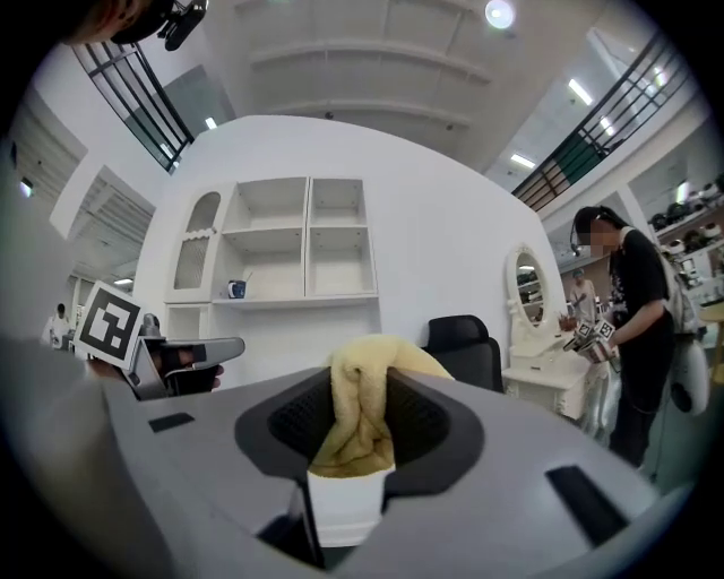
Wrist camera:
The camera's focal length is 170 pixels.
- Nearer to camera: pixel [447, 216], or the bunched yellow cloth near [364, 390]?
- The bunched yellow cloth near [364, 390]
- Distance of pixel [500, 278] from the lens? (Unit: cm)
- 101.4 cm
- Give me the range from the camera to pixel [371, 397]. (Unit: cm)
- 9.1 cm
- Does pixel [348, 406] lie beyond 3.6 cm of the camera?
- Yes
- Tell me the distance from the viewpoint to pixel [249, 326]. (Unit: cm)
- 79.7 cm
